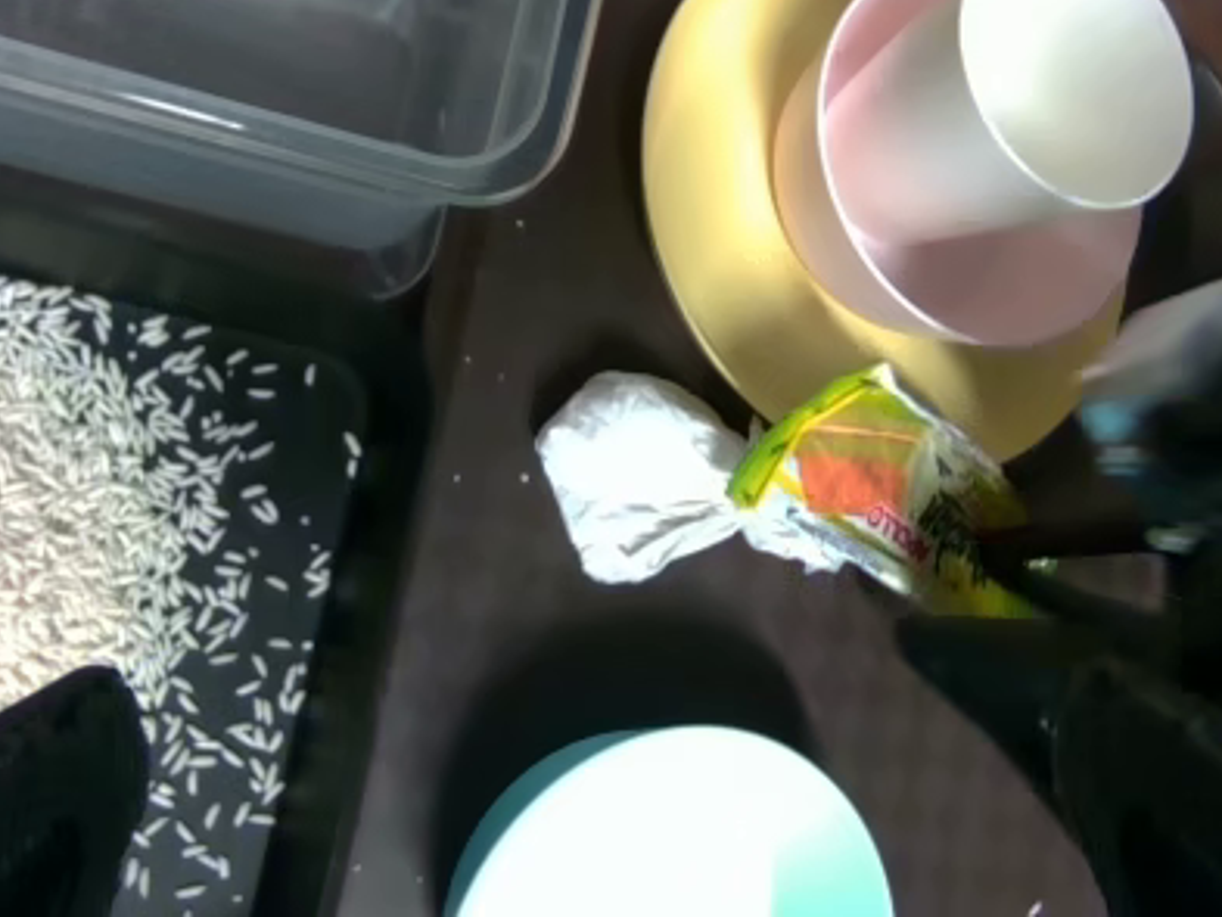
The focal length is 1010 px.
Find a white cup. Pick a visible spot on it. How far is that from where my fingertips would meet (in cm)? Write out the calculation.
Where the fingertips would meet: at (582, 717), depth ≈ 9.5 cm
White cup: at (1009, 122), depth ≈ 25.1 cm
Ahead = object depth - fingertip depth = 25.1 - 9.5 = 15.6 cm
Right of the fingertips ≈ 10.5 cm
Down from the fingertips ≈ -9.3 cm
Distance = sqrt(ahead^2 + right^2 + down^2) = sqrt(15.6^2 + 10.5^2 + (-9.3)^2) = 21.0 cm
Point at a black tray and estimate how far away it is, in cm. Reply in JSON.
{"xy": [63, 237], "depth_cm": 24.7}
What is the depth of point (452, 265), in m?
0.282
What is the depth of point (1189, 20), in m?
0.410
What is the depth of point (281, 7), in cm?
27.4
